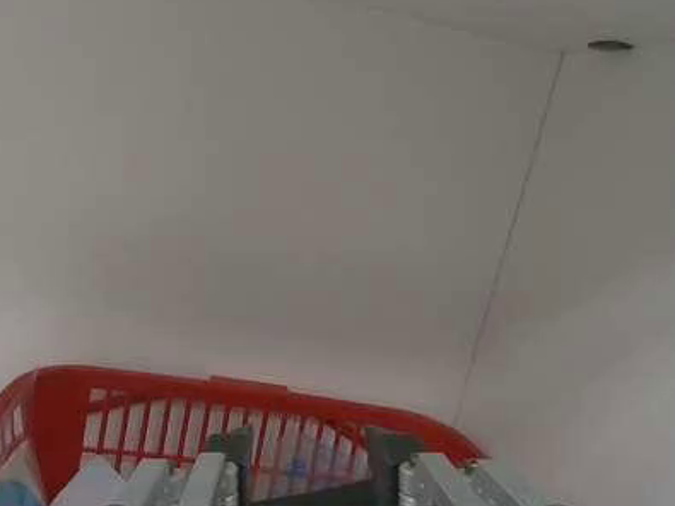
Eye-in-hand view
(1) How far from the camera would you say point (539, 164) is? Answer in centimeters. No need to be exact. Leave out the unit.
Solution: 37
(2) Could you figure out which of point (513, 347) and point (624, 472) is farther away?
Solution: point (513, 347)
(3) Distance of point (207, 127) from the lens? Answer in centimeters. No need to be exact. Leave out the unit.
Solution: 34
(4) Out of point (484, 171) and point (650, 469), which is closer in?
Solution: point (650, 469)
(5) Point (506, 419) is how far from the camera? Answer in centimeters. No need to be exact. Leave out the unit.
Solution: 35
